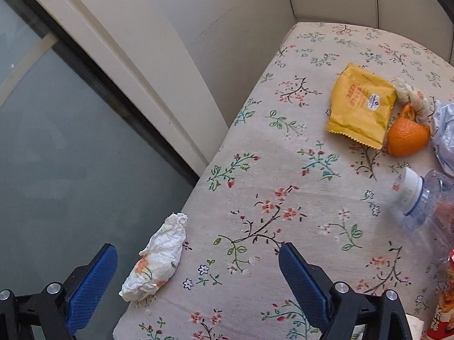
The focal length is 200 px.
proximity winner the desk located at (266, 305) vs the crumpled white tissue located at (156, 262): The desk
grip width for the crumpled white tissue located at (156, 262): 1.3 inches
